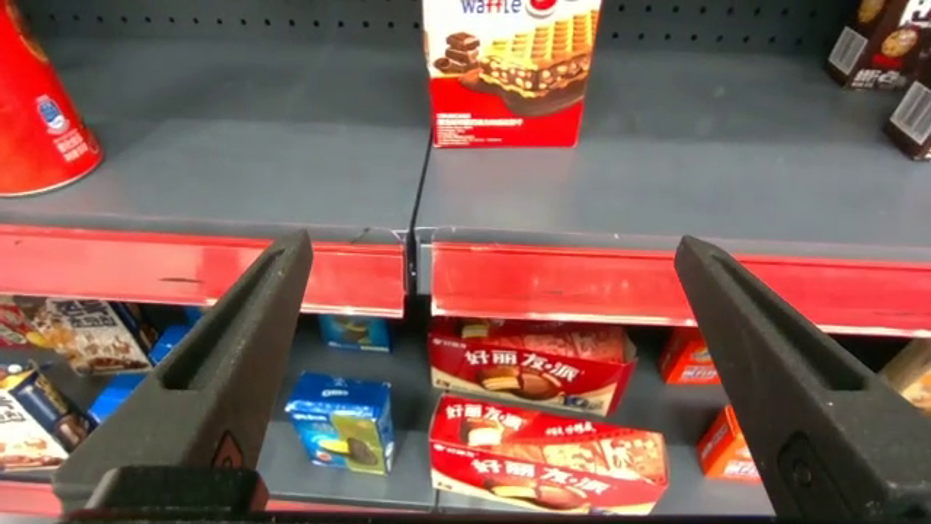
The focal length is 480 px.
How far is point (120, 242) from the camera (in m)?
0.246
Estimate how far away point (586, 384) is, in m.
0.551
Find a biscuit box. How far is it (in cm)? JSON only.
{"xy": [521, 457], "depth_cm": 44.8}
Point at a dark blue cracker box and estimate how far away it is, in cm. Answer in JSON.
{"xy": [351, 332], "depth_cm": 62.2}
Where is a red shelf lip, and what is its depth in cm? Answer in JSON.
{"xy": [499, 281], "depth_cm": 24.2}
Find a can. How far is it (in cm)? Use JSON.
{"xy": [50, 147], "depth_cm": 26.3}
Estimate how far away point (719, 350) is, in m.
0.104
